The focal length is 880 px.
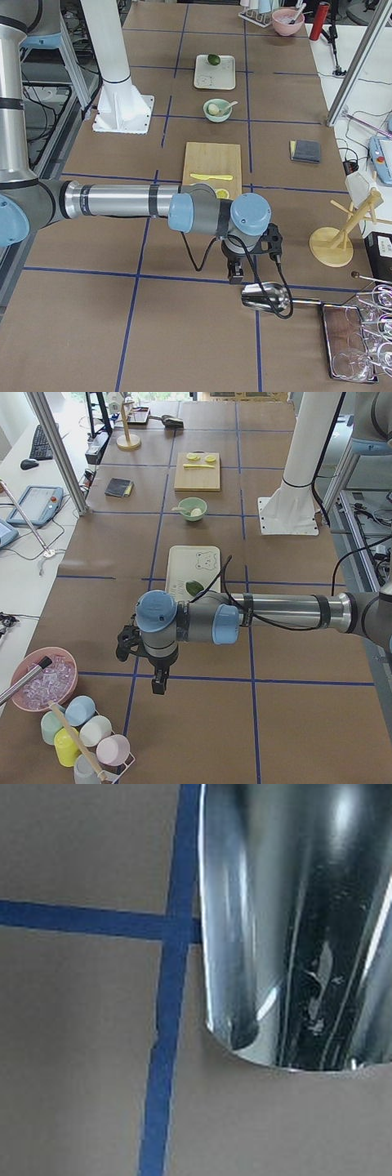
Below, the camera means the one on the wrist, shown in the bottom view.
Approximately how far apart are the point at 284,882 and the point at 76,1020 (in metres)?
0.096

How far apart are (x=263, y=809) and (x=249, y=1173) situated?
0.138m

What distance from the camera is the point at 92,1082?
342 millimetres

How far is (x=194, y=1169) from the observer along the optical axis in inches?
13.53

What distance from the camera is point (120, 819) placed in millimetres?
342

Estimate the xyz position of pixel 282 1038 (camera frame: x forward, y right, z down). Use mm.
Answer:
(328, 31, 21)

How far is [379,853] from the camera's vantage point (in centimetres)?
30.9

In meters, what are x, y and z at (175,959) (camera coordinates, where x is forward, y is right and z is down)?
(0.343, -0.008, -0.008)

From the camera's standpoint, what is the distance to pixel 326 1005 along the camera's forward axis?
322 millimetres

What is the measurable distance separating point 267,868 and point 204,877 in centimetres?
2.2

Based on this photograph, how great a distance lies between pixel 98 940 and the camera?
0.342 m

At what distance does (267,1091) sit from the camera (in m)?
0.344

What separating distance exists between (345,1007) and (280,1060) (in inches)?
1.20

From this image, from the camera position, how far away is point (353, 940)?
31.7 centimetres

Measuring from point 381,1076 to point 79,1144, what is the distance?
119 millimetres

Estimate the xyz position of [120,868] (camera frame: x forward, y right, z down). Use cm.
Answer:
(34.2, -2.9, -4.3)

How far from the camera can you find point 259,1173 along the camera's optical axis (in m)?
0.344

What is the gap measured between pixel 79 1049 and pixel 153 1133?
4.4cm
